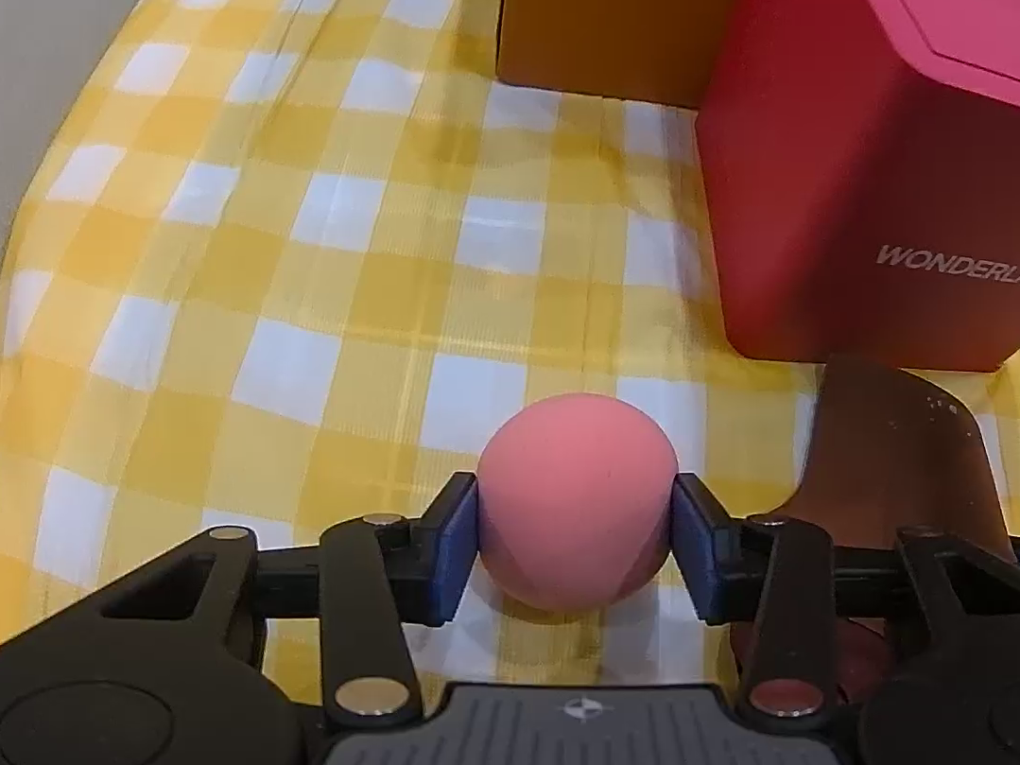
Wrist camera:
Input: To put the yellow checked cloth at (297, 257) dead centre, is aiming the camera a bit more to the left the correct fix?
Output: yes
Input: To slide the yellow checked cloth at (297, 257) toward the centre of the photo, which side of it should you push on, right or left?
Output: left
